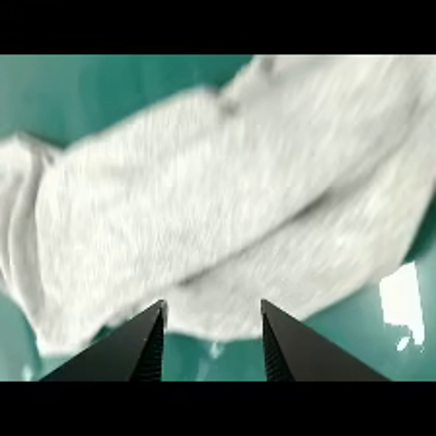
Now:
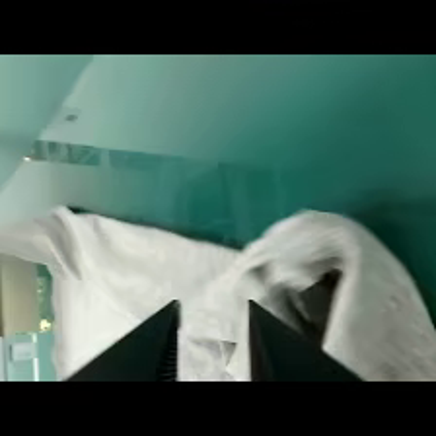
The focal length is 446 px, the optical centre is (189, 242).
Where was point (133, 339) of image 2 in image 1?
on the gripper
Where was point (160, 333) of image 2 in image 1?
on the gripper
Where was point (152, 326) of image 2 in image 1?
on the gripper
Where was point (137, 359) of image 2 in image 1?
on the gripper
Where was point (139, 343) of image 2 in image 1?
on the gripper
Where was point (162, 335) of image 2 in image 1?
on the gripper
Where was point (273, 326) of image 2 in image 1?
on the gripper
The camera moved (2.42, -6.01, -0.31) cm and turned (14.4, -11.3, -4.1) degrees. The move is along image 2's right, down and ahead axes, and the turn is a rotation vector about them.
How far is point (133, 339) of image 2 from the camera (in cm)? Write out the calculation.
Match in image 1: it moves with the camera, so can't triangulate
Depth ≈ 15.3 cm
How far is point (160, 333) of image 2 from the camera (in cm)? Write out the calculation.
Match in image 1: it moves with the camera, so can't triangulate
Depth ≈ 16.1 cm
